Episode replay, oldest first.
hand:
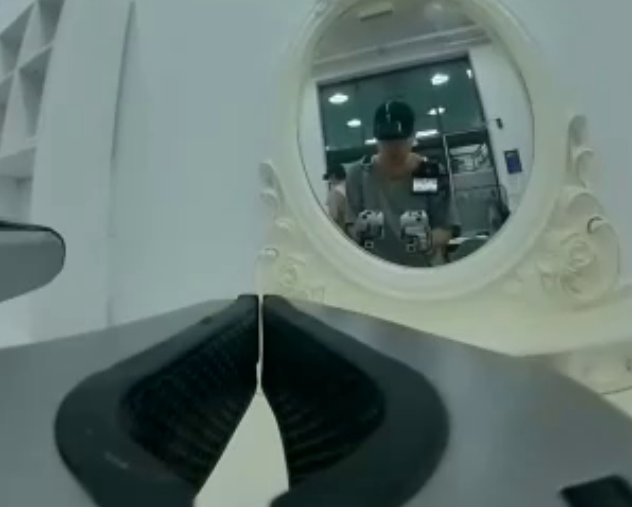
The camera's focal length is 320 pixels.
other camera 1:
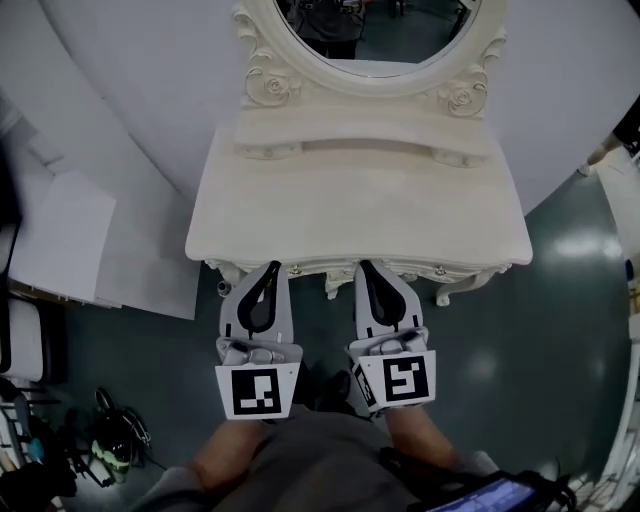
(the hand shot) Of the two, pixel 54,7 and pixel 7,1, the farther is pixel 7,1.
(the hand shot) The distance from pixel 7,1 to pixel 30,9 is 177.3 centimetres.
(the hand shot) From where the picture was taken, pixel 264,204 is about 65.7 centimetres away.
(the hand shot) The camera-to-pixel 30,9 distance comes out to 65.7 centimetres.
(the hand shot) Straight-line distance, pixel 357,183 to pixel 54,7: 123.2 centimetres.
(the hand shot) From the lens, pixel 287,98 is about 62.0 centimetres away.
